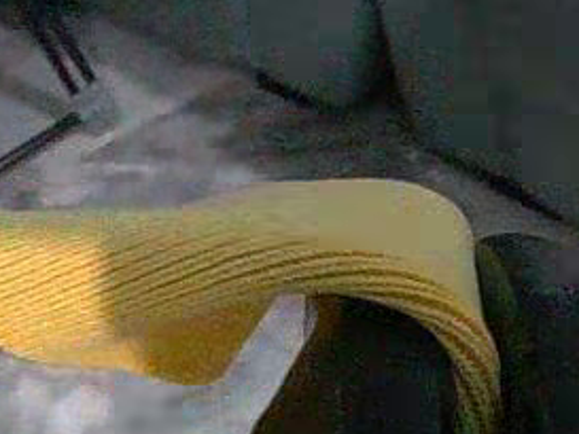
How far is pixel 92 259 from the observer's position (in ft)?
0.245

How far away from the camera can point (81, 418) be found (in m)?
0.923

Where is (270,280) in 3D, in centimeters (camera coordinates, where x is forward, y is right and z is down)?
(7.0, -0.1, 0.5)

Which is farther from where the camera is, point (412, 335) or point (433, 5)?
point (433, 5)

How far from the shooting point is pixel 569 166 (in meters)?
0.880

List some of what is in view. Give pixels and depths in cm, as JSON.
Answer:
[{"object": "yellow knit garment", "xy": [219, 269], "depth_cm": 7.1}]

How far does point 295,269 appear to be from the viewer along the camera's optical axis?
0.069 metres

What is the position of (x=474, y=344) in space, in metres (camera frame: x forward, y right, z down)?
(0.066, 0.014, 0.010)

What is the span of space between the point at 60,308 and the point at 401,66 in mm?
956

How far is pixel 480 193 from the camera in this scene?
3.442 feet

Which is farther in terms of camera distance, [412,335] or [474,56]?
[474,56]

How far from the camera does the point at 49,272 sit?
0.250 ft

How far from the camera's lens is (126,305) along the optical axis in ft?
0.246

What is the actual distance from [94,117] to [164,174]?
0.148 meters

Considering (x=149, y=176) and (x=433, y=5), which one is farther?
(x=149, y=176)

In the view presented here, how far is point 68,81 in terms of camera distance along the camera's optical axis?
4.000 ft
